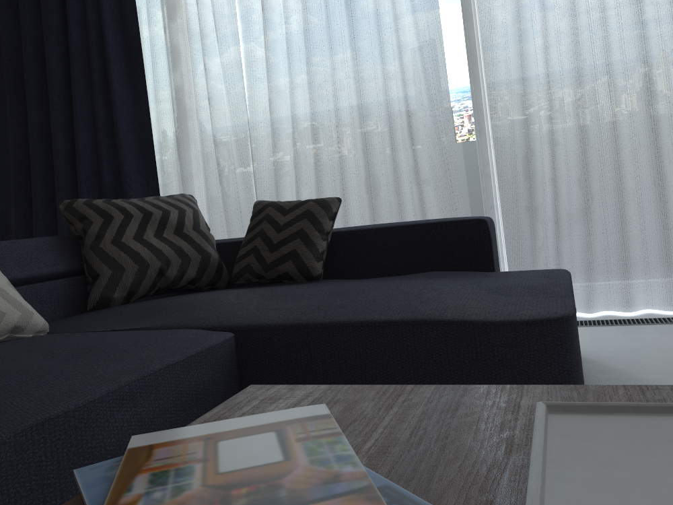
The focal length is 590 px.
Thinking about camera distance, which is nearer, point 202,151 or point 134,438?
point 134,438

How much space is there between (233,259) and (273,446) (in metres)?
2.03

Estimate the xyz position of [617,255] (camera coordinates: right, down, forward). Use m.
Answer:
(1.23, 0.01, 2.60)

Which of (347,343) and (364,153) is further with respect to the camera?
(364,153)

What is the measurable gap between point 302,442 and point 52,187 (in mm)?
3607

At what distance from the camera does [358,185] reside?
121 inches

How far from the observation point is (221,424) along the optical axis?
684mm

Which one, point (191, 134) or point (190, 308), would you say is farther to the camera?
point (191, 134)

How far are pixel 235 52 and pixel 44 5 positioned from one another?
51.8 inches

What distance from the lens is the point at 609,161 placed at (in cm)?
258

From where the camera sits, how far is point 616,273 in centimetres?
261

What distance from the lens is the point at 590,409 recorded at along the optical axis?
0.62 m

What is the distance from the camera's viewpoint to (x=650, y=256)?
8.47ft

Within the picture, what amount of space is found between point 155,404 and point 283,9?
95.6 inches

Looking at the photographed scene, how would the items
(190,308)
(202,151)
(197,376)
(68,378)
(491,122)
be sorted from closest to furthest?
(68,378)
(197,376)
(190,308)
(491,122)
(202,151)

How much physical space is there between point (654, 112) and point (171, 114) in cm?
252

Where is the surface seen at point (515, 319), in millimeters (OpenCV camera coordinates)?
(414, 153, 1391)

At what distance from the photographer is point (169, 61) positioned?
331cm

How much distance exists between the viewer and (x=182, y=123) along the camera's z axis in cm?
335

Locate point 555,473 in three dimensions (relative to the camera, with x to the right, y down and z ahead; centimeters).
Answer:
(18, 18, 50)

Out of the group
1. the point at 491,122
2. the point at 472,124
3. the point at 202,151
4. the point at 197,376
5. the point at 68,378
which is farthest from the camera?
the point at 202,151

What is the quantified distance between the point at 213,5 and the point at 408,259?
1.92m

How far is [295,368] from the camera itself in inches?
62.6
